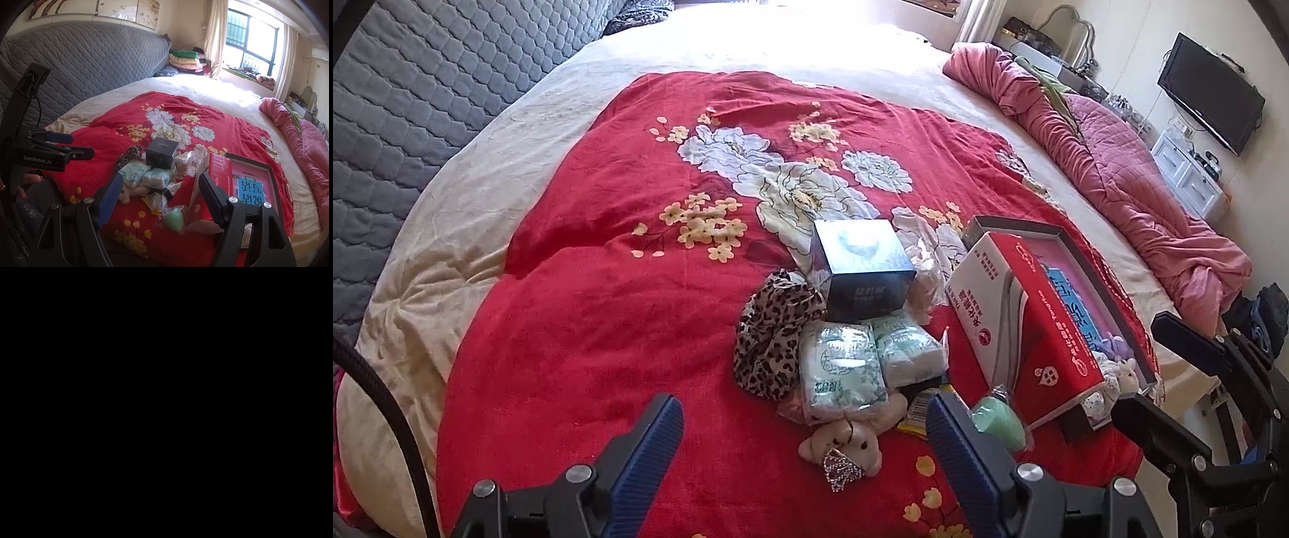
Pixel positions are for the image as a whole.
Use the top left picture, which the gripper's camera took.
[request] The surface at (206, 59) and the pink-and-blue printed sheet at (251, 187): which of them is farther from the lens?
[reply] surface at (206, 59)
[request] Estimate the distance between the camera and the red carton at (218, 173). [cm] Digits only.
[reply] 25
[request] Distance between the surface at (150, 32) and the pink-and-blue printed sheet at (251, 187) please
[cm] Digits only.
[reply] 185
[request] How far is the red carton at (218, 173) located from the surface at (125, 99)? [cm] Digits only.
[reply] 67
[request] What is the depth value of the surface at (229, 87)? [cm] Digits only.
[reply] 143
[request] How much further from the camera does the surface at (182, 43) appear to be than the surface at (125, 99)? [cm] Digits only.
[reply] 142
[request] Which one is closer up, the surface at (150, 32) or the surface at (162, 241)?
[reply] surface at (162, 241)
